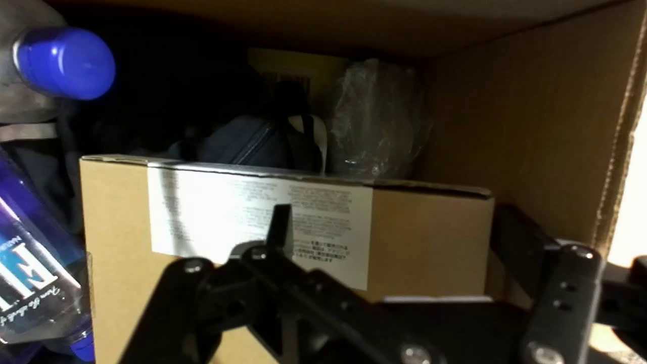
The z-distance from the camera to the white label @ [324, 223] is 17 centimeters.
Along the camera's viewing axis, the surface at [240, 149] is 22 centimeters out.
When the surface at [104, 169] and the surface at [452, 224] are compared by camera distance, the farther is the surface at [104, 169].
Ranking the surface at [67, 197] and the surface at [505, 56] by depth, the farther comes out as the surface at [67, 197].
The distance between the lens and the surface at [306, 197] is 17 centimeters.
In camera coordinates, the surface at [385, 291] has a depth of 17 centimeters.
